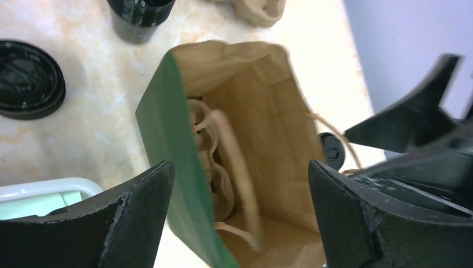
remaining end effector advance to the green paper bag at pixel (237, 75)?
Around 17.4 centimeters to go.
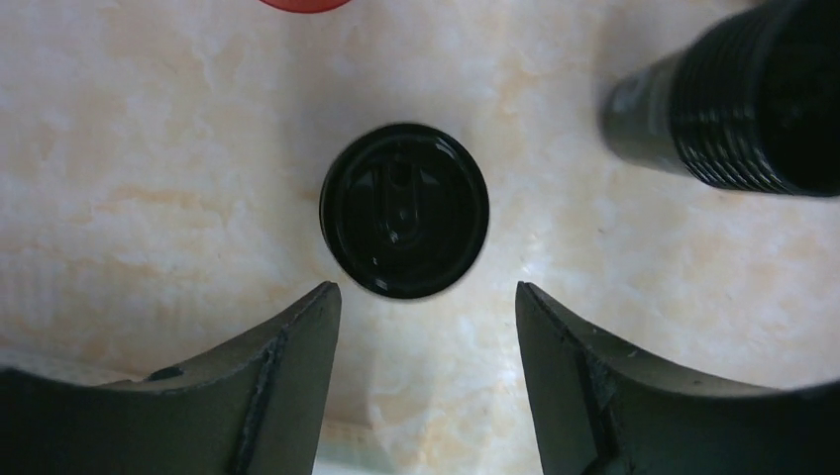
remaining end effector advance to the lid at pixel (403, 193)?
Around 8.9 centimeters to go.
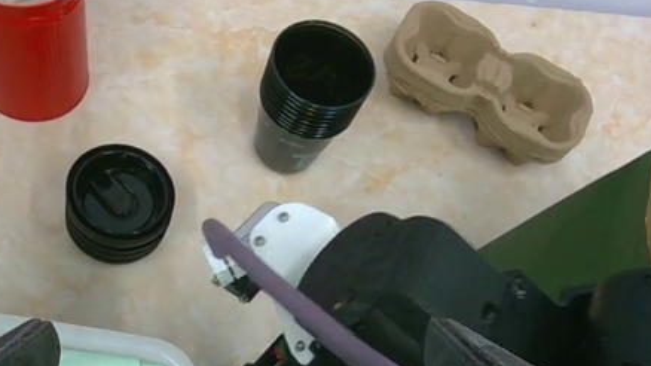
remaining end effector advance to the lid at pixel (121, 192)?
Around 31.3 centimeters to go.
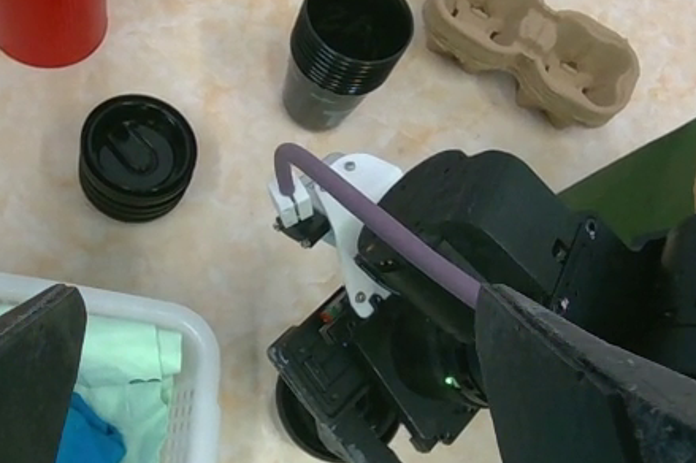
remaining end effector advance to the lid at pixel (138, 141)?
Around 31.7 centimeters to go.
